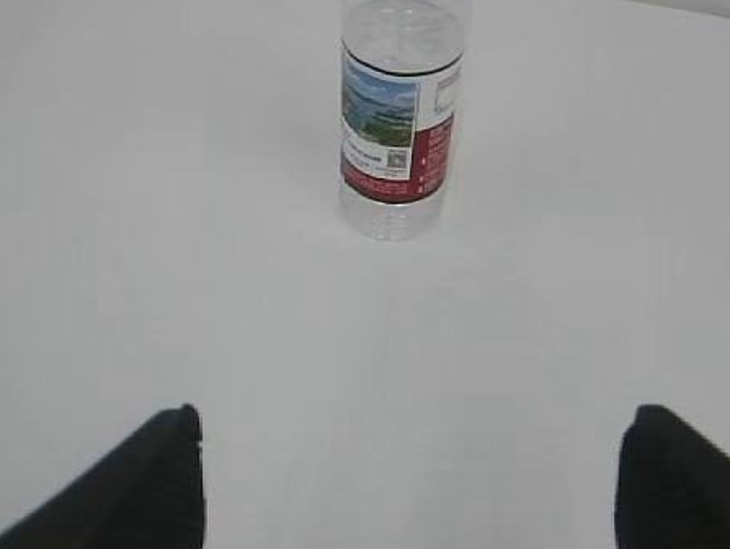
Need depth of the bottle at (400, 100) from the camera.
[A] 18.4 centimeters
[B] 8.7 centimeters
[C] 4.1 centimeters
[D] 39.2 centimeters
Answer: [D]
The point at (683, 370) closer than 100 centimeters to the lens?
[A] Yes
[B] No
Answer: [A]
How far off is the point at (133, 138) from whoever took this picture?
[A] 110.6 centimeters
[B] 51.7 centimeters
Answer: [B]
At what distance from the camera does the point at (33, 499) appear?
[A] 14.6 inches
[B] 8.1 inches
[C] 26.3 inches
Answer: [A]
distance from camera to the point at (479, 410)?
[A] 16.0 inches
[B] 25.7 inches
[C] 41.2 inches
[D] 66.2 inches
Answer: [A]
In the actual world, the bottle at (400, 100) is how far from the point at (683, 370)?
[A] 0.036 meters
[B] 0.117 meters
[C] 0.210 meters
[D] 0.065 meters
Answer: [C]
